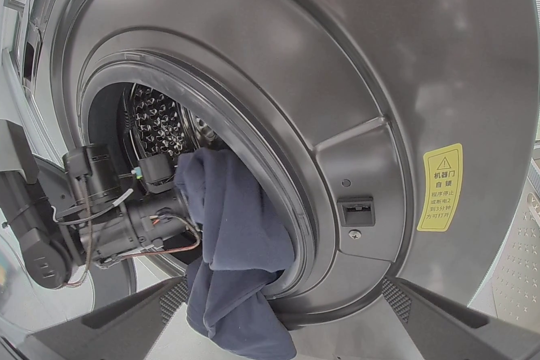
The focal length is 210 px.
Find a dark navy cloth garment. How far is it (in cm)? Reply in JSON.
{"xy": [245, 243], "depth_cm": 15.0}
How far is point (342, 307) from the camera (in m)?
0.202
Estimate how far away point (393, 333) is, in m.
0.197
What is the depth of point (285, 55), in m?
0.089
